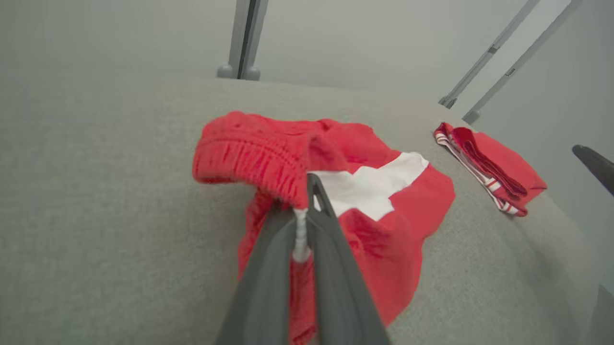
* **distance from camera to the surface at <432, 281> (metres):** 0.208
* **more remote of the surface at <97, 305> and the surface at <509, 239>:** surface at <509, 239>
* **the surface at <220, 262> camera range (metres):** 0.160
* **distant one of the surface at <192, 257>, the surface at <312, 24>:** surface at <312, 24>
